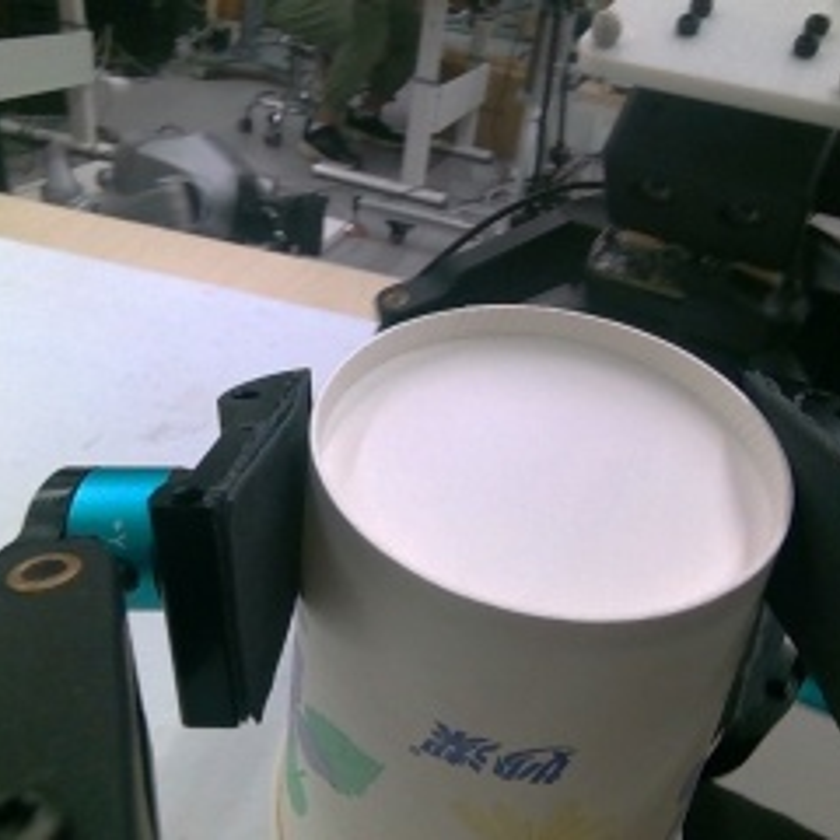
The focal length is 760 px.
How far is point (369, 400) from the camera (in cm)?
9.6
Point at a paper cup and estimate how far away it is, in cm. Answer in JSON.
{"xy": [551, 498], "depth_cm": 8.6}
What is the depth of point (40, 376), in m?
0.383
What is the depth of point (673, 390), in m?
0.104
